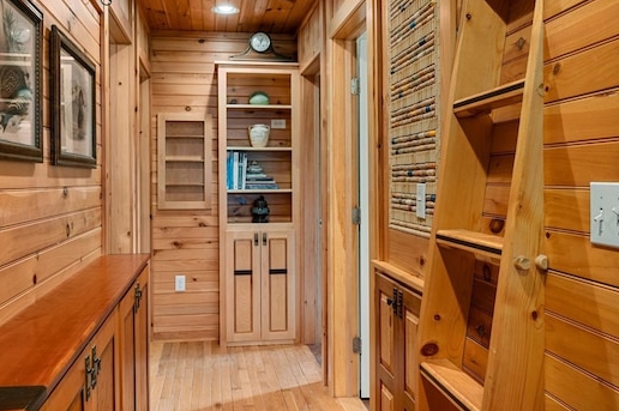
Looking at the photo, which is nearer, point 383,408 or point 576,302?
point 576,302

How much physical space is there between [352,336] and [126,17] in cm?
234

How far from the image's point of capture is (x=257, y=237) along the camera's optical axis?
4010mm

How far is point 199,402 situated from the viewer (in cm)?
304

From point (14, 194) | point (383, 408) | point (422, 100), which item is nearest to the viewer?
point (14, 194)

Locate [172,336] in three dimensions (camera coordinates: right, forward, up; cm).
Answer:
(-114, 418, -108)

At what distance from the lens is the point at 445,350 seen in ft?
4.74

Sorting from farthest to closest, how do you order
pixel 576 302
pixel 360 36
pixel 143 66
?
pixel 143 66 → pixel 360 36 → pixel 576 302

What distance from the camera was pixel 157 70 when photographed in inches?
161

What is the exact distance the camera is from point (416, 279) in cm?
182

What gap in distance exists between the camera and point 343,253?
3.13m

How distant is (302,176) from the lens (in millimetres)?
4057

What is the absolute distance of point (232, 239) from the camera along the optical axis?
13.1 feet

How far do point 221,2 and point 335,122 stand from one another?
1263 millimetres

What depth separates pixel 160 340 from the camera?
13.6ft

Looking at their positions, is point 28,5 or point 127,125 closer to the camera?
point 28,5

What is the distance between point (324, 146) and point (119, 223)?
1.38 m

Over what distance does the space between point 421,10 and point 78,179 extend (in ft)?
4.68

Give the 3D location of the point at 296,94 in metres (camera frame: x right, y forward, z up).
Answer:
(-0.10, 3.98, 0.89)

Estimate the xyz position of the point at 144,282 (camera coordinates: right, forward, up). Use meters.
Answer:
(-0.71, 2.15, -0.33)

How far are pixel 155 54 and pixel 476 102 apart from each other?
3457 millimetres

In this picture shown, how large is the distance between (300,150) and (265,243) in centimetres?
80

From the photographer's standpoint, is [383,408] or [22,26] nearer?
[22,26]
